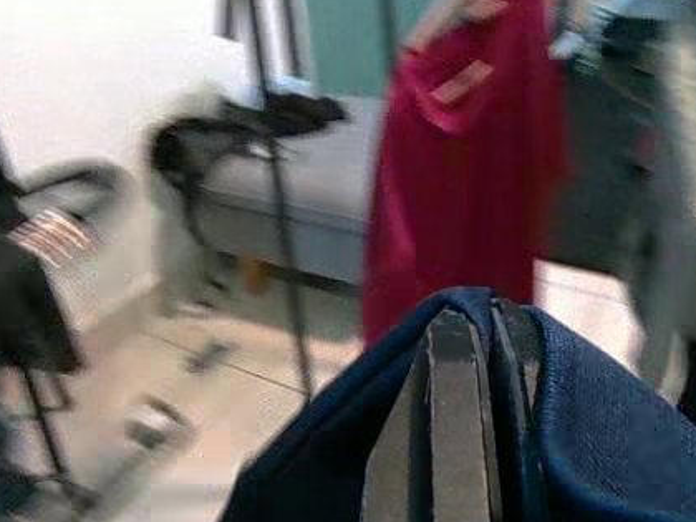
Input: Judge whether the point at 488,425 lies more than 50 mm away from the camera. (yes/no)
Output: yes
Input: Checking: how far is the point at 463,521 from my camera right now (millimetres)? Tell me briefly.
Output: That's 66 mm.
Input: Tell me the distance from the camera to the point at 420,401. (Unit: millimetres) Tell me briefly.
Output: 79 mm, roughly.
